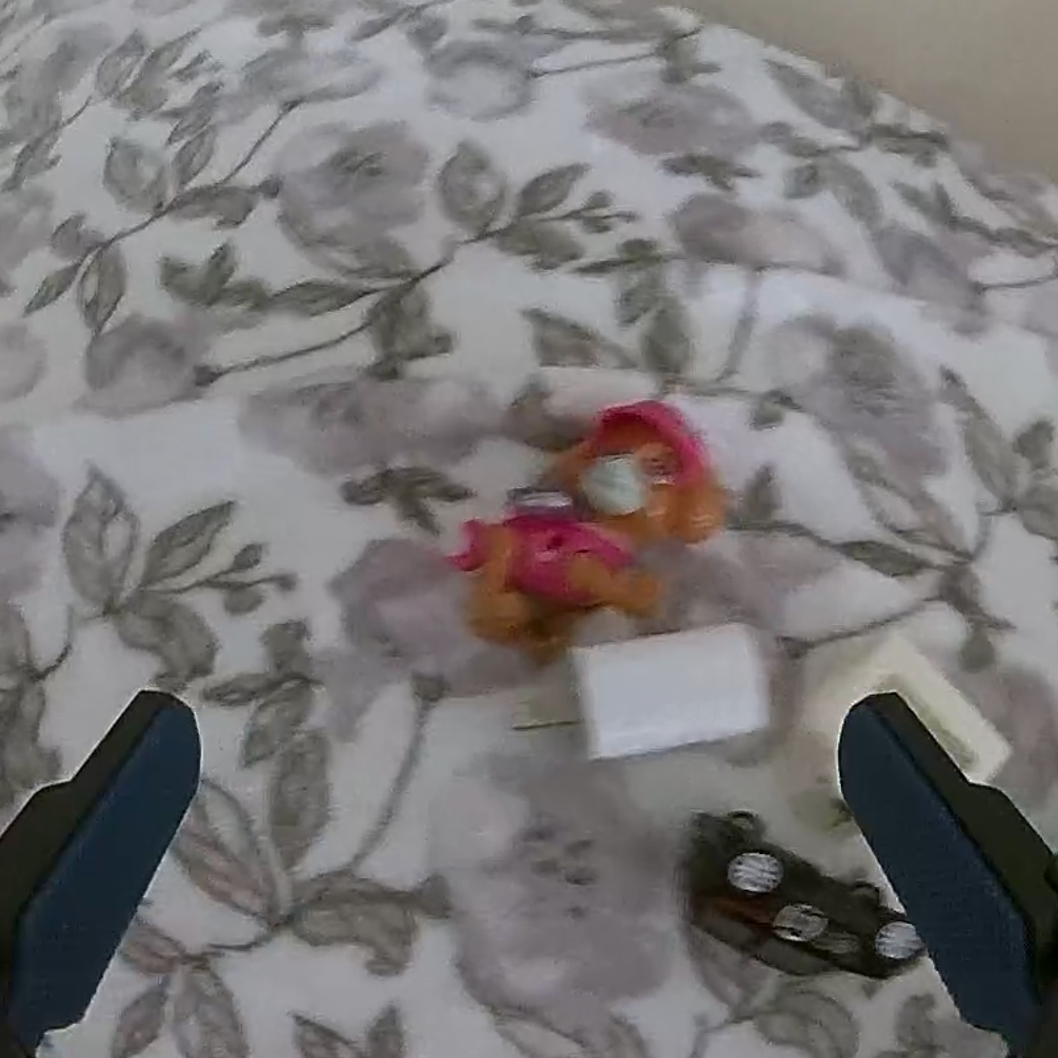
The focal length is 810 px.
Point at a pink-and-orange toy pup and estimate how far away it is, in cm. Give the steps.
Location: (637, 482)
Opposite edges: (542, 480), (651, 612)
Apparent span = sqrt((651 - 542)^2 + (612 - 480)^2) = 171 px
Actual span ≈ 4.5 cm
Depth = focal length * actual span / apparent span = 810 * 4.5 / 171 = 21.3 cm
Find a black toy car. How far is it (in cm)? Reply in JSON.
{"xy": [754, 898], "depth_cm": 16.6}
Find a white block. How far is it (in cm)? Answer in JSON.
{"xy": [659, 690], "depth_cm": 17.8}
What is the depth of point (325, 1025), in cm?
17.3
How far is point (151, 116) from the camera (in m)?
0.321
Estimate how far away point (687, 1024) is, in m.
0.176
